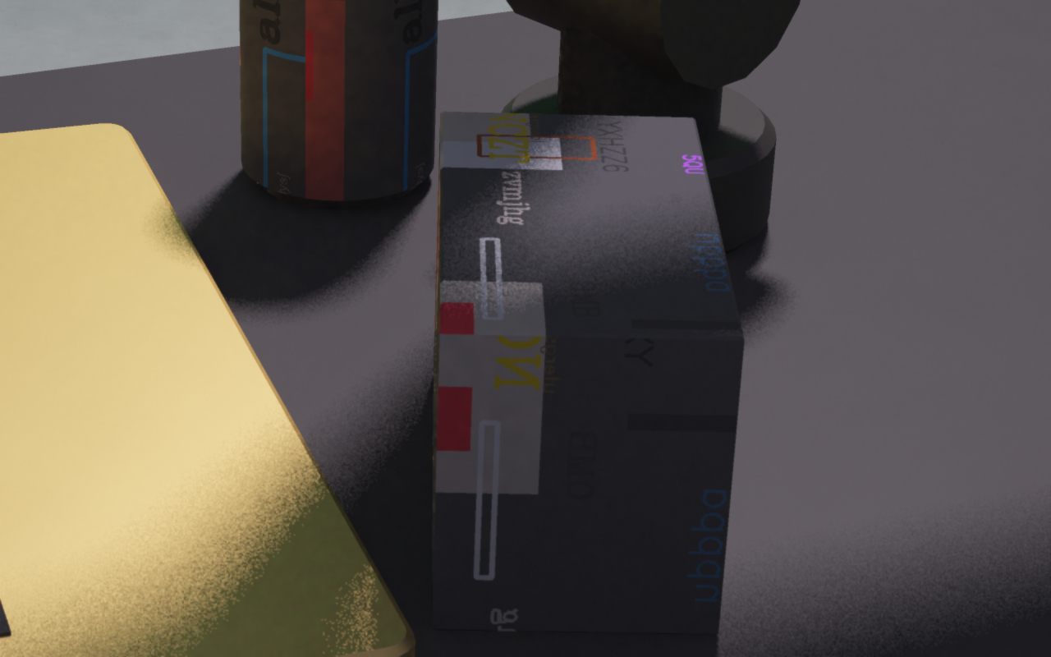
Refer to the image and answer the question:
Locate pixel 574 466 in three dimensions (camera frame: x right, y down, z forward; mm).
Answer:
(12, 33, 609)

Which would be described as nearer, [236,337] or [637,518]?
[637,518]

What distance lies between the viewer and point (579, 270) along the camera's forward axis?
622mm

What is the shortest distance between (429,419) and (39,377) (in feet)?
0.356

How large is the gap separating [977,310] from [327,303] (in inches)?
7.88

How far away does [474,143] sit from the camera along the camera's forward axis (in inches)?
27.11

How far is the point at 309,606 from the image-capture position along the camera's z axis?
0.616 metres

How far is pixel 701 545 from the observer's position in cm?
62.0

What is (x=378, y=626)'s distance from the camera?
61.0cm

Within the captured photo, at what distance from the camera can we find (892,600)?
0.650 metres

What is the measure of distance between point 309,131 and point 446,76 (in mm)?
135

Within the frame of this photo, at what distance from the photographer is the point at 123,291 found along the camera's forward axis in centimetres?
75.9

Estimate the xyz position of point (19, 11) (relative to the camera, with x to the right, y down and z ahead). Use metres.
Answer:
(-0.682, -0.427, 3.484)

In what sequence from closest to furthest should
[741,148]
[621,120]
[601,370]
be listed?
[601,370] < [621,120] < [741,148]

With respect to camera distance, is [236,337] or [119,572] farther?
[236,337]

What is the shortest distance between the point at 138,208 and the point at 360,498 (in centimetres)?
17.1

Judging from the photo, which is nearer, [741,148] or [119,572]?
[119,572]

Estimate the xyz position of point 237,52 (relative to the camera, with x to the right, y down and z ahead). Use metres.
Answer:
(-0.107, -0.103, 0.964)

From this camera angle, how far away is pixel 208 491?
661 mm

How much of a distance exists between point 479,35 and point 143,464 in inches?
14.17

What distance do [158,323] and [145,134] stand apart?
167 mm

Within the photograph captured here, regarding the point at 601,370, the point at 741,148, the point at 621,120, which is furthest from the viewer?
the point at 741,148

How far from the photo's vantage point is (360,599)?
0.620 meters
